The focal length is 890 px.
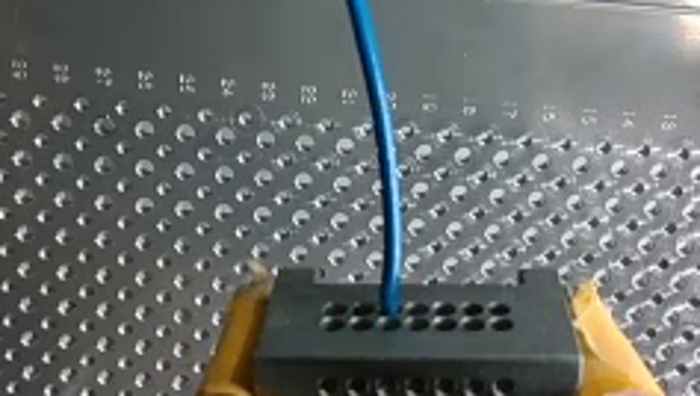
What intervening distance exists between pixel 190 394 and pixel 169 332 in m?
0.038

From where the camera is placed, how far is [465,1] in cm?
42.1

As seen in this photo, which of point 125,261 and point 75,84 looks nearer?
point 75,84

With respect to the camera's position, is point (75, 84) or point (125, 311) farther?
point (125, 311)

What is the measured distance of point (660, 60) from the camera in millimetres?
426

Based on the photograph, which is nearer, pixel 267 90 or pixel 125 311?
pixel 267 90

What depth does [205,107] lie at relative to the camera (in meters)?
0.444

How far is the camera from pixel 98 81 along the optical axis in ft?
1.451

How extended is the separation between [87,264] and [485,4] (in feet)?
0.799

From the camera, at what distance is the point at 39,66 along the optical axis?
0.442 meters

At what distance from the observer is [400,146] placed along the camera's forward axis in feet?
1.460

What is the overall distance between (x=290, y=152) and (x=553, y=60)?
0.138 meters

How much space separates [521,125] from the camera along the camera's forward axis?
439 millimetres

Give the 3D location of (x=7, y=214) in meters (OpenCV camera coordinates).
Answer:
(-0.175, 0.008, 0.469)

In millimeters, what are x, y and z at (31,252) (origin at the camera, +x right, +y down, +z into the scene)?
(-165, 28, 472)

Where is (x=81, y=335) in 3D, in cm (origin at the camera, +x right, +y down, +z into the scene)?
(-14.3, 7.3, 48.6)

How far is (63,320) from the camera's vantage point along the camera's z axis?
1.586 ft

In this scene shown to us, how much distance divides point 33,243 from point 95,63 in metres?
0.102

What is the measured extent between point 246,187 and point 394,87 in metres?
0.091

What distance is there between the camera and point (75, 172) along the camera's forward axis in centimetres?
45.8

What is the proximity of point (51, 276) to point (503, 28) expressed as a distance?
0.870 feet
